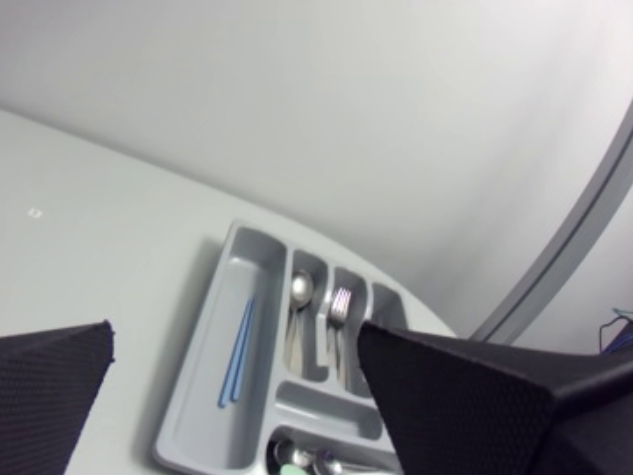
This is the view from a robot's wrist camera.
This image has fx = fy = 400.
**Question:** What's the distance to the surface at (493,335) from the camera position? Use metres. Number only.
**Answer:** 0.692

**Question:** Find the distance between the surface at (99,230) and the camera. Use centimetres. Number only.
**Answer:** 46.8

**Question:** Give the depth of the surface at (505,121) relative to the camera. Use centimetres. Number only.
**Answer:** 72.1

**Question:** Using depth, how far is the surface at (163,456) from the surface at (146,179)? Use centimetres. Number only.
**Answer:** 49.1

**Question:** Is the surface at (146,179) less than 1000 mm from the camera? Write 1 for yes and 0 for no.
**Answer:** 1

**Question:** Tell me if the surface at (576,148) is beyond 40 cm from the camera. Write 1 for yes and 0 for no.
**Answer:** 1

